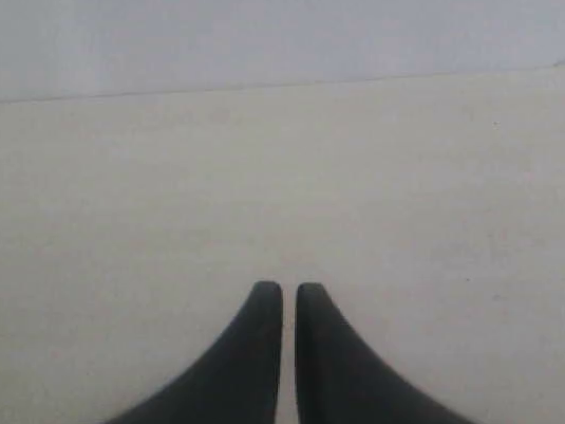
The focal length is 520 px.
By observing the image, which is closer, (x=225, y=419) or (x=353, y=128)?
(x=225, y=419)

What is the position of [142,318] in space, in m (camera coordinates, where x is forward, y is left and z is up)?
(0.363, 0.096, -0.073)

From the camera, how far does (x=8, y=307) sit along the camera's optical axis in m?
0.381

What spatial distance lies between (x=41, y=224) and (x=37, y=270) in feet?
0.205

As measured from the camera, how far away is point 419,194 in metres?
0.456

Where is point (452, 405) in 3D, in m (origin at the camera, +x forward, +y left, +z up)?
(0.291, -0.095, -0.107)

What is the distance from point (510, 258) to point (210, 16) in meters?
0.422

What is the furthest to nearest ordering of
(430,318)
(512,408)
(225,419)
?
(430,318), (512,408), (225,419)

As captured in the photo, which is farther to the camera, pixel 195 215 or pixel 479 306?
pixel 195 215

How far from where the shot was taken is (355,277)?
0.379 meters

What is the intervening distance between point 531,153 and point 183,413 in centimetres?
50.4

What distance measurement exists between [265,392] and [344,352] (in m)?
0.017

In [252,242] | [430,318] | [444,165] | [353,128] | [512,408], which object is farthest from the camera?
[353,128]

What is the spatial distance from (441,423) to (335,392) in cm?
1.5

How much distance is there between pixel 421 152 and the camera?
1.685 ft

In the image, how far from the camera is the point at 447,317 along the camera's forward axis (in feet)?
1.123

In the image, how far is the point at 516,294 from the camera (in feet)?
1.157

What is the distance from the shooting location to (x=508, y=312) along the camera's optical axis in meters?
0.341

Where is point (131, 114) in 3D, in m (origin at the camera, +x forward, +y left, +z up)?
(0.628, 0.181, 0.117)

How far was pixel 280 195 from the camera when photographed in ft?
1.544

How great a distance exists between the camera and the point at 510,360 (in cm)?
31.2

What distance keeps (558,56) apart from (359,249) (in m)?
0.430

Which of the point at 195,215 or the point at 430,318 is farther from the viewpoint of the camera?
the point at 195,215
